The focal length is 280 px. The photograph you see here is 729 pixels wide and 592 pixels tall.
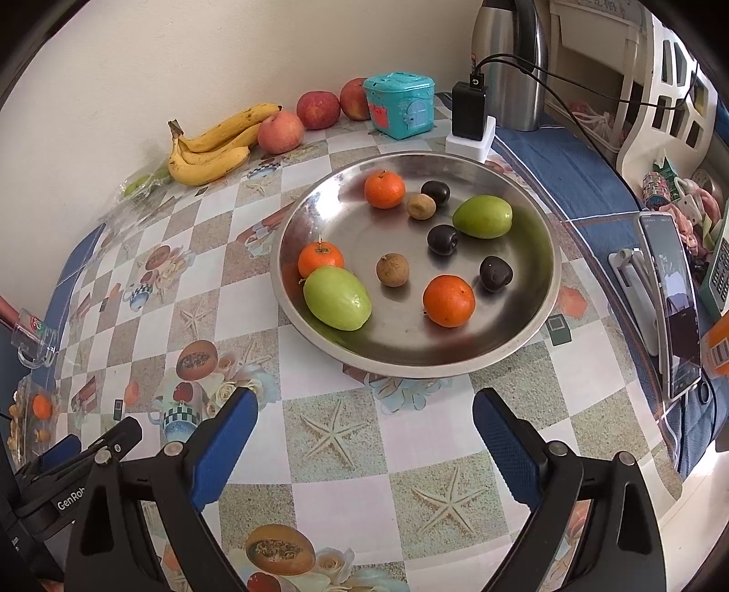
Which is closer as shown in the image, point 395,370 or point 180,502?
point 180,502

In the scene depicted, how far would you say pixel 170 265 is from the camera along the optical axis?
0.953 feet

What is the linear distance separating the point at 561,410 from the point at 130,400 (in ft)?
1.276

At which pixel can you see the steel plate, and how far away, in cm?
[538,228], 19.2 cm

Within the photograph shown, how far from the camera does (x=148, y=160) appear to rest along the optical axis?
0.404m

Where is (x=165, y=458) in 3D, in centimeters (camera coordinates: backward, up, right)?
(-5.9, -4.3, -5.9)

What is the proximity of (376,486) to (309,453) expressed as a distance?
5.0cm

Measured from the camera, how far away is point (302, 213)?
0.793 feet

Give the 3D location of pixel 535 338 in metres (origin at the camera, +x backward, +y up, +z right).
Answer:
(-0.178, -0.018, 0.127)

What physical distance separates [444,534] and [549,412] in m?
0.106

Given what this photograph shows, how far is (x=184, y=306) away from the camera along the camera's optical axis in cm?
25.2

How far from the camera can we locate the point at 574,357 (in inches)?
6.46

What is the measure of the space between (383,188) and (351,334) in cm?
13.9

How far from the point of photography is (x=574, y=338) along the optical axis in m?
0.171

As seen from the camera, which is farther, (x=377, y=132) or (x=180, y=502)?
(x=377, y=132)

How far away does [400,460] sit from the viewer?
15.8cm

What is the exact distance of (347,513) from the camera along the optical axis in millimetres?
145
